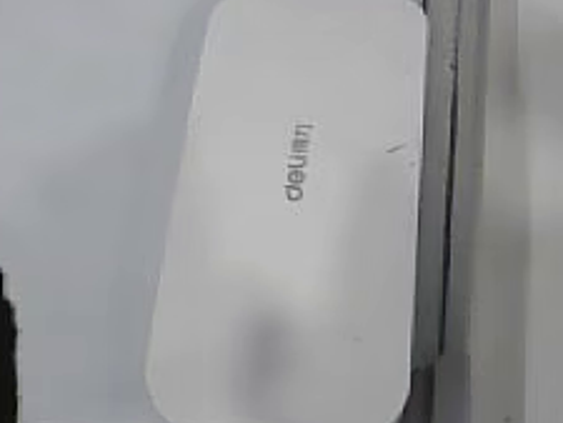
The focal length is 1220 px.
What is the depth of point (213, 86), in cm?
33.7
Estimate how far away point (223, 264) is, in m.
0.303
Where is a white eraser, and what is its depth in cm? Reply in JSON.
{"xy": [291, 211], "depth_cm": 31.0}
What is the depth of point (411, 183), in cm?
31.5
